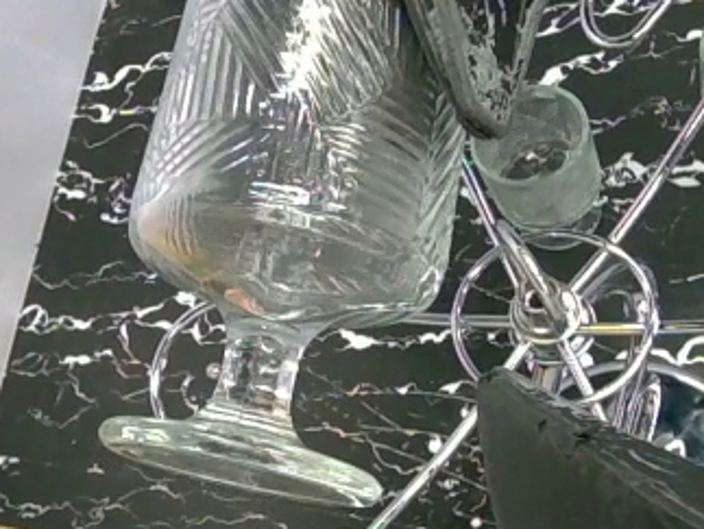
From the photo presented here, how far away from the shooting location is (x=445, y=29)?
16.6 centimetres

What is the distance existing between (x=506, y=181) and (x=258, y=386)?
393 mm

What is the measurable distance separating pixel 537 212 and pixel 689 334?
12.0 cm

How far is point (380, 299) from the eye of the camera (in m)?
0.168

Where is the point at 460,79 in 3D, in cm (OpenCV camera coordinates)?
(2.0, -3.5, 16.7)

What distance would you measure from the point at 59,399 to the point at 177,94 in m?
0.607

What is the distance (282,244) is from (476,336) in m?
0.463

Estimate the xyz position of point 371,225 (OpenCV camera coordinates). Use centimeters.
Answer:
(0.3, -0.7, 16.3)

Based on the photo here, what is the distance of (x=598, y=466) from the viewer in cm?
10.5

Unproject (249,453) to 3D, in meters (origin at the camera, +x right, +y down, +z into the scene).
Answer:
(-0.018, 0.033, 0.146)

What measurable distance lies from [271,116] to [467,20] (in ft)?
0.138

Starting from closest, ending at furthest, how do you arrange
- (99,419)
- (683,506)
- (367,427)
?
(683,506) < (367,427) < (99,419)

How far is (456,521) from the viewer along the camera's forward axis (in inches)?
22.21

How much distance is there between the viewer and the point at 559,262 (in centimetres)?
59.9

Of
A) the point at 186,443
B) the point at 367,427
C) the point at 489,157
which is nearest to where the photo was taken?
the point at 186,443

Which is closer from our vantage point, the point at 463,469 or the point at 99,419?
the point at 463,469

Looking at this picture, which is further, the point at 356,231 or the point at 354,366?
the point at 354,366

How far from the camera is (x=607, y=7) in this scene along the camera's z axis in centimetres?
66.5

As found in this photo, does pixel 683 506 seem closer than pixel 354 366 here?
Yes

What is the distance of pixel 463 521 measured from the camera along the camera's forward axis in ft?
1.847

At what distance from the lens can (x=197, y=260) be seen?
0.159m

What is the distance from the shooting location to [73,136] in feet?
2.745

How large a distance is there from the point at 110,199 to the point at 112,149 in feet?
0.187
